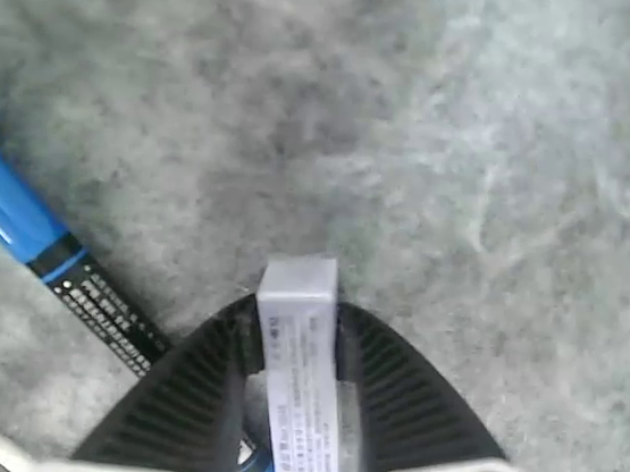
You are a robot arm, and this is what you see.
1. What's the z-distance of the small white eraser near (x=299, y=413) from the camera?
12.7cm
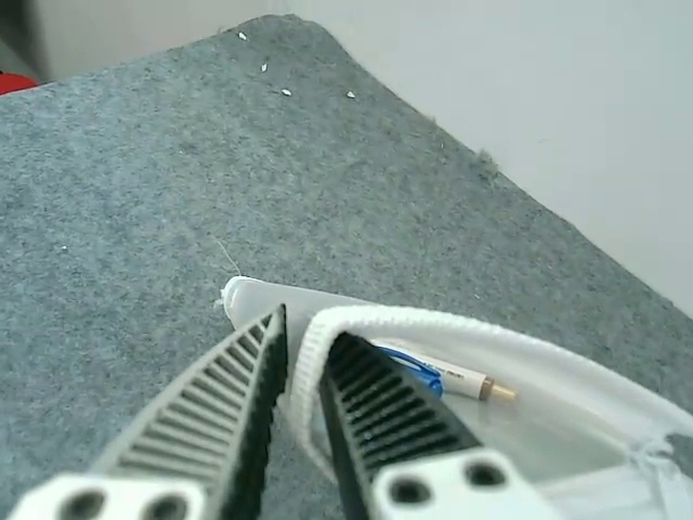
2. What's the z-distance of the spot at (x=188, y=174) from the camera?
39.4cm
